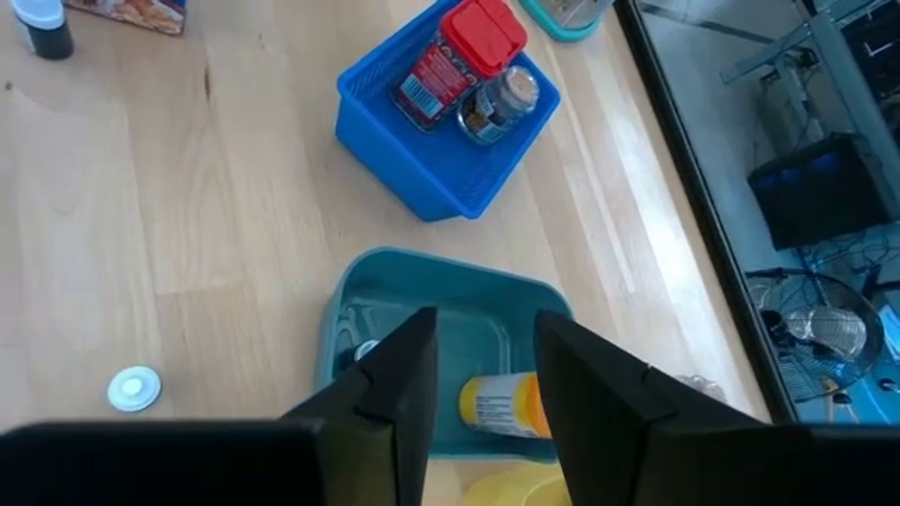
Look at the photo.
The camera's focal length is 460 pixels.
Work out the vector from the gripper's fingertips to the red-capped jar, giving x, y, z in centimetres along the camera axes x right, y down, z forward.
Answer:
(0.9, -14.9, 17.3)
